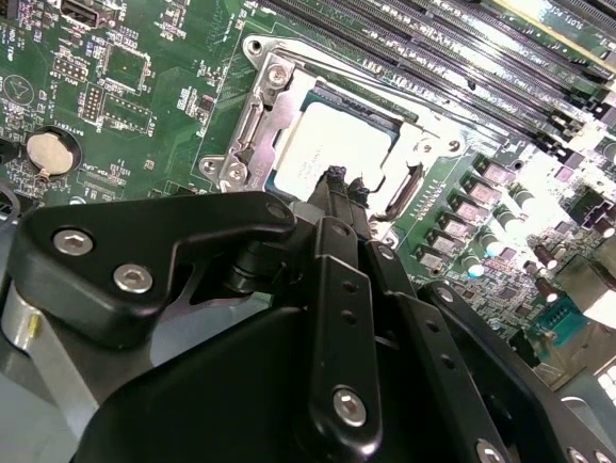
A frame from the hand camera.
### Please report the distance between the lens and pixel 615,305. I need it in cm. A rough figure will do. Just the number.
19

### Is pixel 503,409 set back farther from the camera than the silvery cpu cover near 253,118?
nope

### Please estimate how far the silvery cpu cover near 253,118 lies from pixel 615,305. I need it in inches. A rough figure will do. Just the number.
7

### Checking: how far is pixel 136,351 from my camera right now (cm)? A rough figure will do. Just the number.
7

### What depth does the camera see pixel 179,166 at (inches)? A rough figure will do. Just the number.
8

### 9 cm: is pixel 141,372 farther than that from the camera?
nope

